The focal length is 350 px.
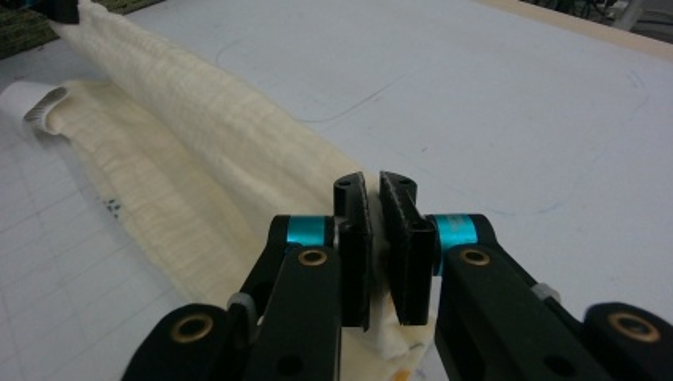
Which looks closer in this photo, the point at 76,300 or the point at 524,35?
the point at 76,300

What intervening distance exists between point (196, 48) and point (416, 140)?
0.218 meters

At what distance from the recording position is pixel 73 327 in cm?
15.1

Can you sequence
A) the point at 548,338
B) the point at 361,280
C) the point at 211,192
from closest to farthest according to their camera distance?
the point at 548,338 < the point at 361,280 < the point at 211,192

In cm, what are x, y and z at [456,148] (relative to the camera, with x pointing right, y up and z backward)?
(7.1, 2.5, -20.5)

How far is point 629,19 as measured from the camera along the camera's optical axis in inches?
53.60

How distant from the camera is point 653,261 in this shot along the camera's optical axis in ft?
0.501

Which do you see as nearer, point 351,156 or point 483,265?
point 483,265

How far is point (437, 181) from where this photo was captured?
19.0 cm

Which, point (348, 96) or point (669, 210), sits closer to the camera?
point (669, 210)

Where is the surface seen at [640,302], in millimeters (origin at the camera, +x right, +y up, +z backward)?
(126, -47, -142)

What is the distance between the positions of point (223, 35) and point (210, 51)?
0.091ft

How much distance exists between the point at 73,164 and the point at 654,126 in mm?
360

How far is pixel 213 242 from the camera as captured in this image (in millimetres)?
174

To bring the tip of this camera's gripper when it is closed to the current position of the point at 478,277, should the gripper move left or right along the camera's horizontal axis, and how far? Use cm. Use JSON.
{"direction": "right", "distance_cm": 1.7}

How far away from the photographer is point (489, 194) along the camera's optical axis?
18.2 centimetres

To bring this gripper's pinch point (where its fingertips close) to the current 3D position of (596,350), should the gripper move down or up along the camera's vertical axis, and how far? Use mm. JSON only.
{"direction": "down", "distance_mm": 17}

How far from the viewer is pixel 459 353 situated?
66 mm

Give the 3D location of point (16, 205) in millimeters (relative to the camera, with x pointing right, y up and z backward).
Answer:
(-186, -9, -200)

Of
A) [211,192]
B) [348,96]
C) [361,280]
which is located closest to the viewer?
[361,280]

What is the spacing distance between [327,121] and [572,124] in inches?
5.98

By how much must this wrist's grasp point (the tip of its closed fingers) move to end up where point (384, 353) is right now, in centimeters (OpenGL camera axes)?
(0.8, -5.1, -0.8)

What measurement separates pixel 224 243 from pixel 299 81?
5.57 inches

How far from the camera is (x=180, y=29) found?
12.95 inches

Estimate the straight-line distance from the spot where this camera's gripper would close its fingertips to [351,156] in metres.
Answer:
0.097

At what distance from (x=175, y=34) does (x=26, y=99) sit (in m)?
0.137

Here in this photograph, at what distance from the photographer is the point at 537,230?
16.6 centimetres
